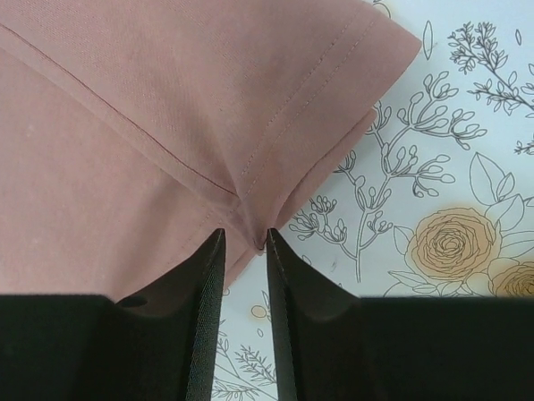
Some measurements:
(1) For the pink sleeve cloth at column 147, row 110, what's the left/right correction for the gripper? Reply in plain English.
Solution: Should be 4.1 centimeters left.
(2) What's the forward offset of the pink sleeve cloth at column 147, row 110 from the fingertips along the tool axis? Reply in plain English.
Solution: 3.9 centimeters along the approach axis.
